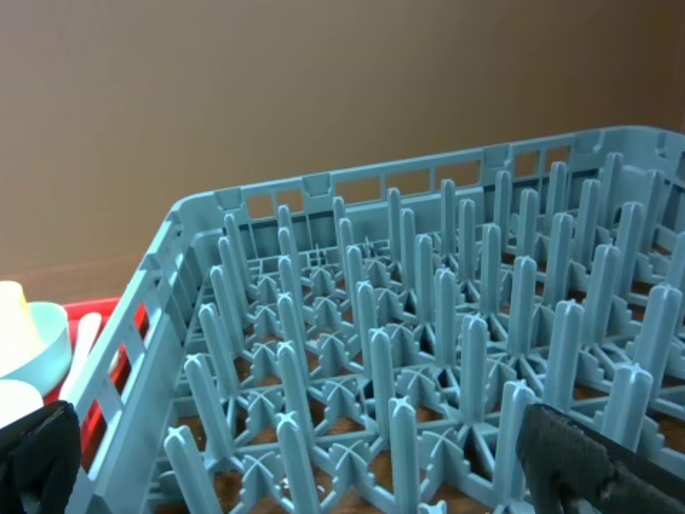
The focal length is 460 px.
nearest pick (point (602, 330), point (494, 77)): point (602, 330)
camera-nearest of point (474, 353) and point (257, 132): point (474, 353)
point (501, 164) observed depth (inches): 19.9
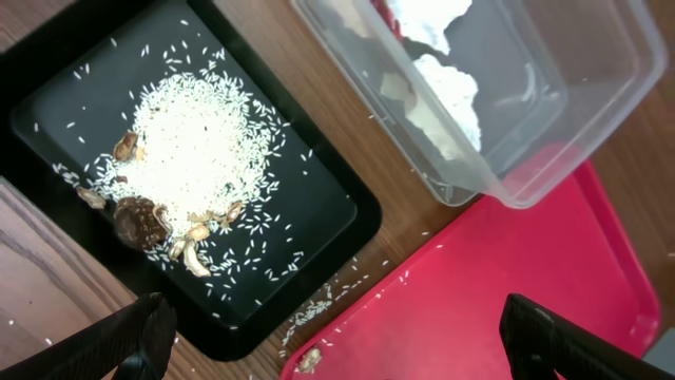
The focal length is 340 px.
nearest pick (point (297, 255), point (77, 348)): point (77, 348)
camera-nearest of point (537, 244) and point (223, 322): point (223, 322)
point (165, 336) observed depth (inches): 3.6
